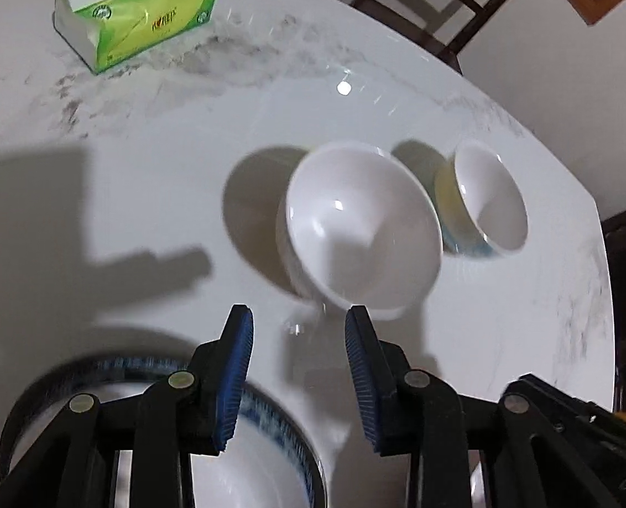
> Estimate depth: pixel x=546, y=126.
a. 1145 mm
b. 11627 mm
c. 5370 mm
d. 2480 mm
a. 1145 mm
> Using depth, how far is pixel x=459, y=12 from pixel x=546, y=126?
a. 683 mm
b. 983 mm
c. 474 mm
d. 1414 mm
a. 683 mm
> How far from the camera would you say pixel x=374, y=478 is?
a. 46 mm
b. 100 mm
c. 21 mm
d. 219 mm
d. 219 mm
